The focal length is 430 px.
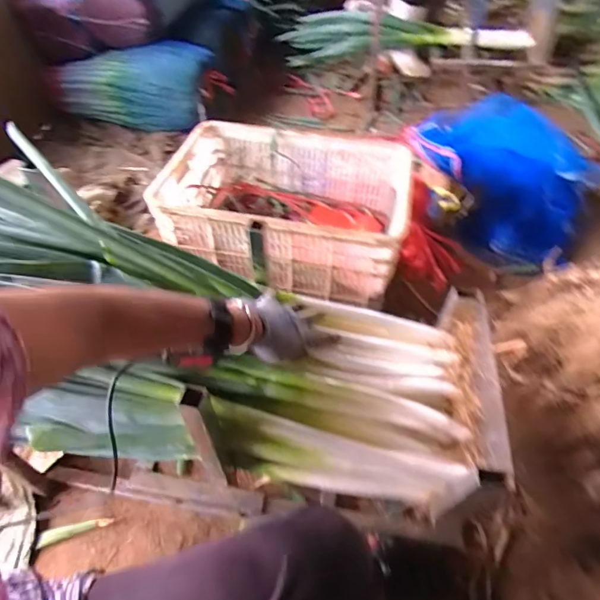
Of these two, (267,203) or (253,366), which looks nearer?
(253,366)

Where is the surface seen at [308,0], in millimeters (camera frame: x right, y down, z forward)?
(35, -1313, 1909)

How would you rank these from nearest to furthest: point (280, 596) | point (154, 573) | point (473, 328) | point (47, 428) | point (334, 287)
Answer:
point (280, 596) → point (154, 573) → point (47, 428) → point (473, 328) → point (334, 287)

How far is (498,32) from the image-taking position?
1489 millimetres

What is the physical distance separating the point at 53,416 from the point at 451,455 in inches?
19.66

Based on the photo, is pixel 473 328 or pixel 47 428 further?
pixel 473 328

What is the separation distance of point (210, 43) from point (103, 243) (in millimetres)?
1483

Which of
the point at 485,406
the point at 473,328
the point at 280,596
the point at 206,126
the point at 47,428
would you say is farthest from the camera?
the point at 206,126

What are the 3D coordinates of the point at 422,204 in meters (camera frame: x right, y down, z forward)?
(0.292, -0.229, 1.039)

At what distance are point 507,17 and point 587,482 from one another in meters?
1.951

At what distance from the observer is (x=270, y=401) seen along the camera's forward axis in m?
0.576

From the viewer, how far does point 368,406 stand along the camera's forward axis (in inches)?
23.55

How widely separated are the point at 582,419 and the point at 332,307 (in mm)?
395

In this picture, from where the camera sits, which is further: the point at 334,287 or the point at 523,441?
the point at 334,287

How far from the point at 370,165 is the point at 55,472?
35.75 inches

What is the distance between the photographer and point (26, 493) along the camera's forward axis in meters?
0.742

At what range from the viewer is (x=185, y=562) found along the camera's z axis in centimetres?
40.4

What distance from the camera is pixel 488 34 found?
151.2 cm

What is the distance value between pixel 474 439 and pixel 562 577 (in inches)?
9.93

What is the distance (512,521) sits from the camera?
0.725 m

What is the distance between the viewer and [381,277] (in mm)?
857

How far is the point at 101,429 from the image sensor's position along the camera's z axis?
51.5 cm

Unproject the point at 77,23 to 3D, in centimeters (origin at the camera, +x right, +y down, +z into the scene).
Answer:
(-81.8, -101.7, 159.9)
